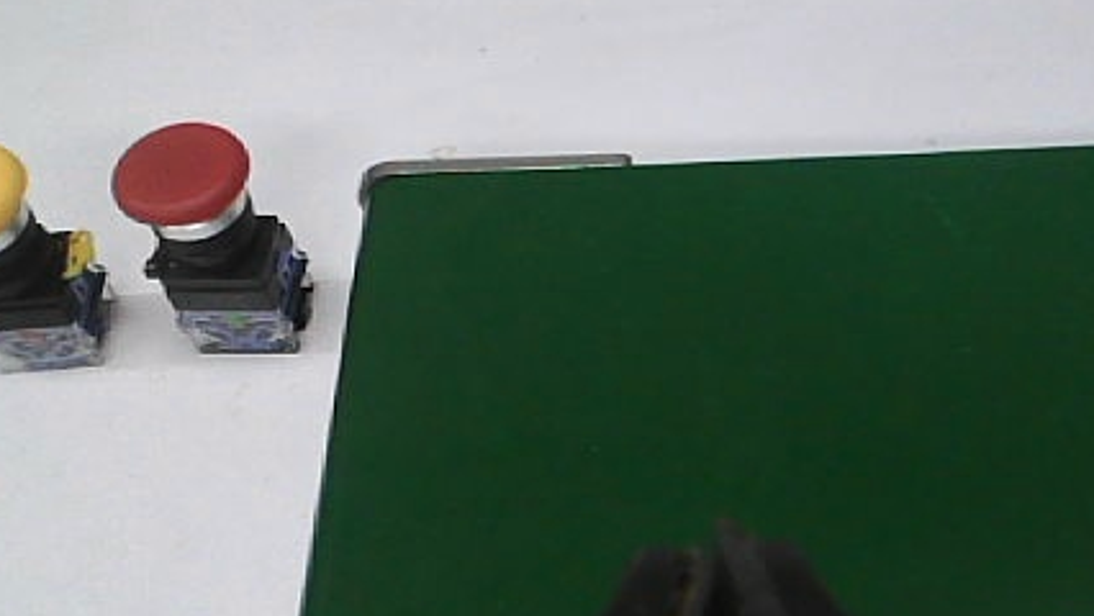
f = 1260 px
At a 2 centimeters opening, is the red button narrow enough for the gripper fingers? (yes/no)
Answer:
No.
hey, quick one: which side does the red button need to scoot toward to be centred horizontally in the picture?
Answer:
Right.
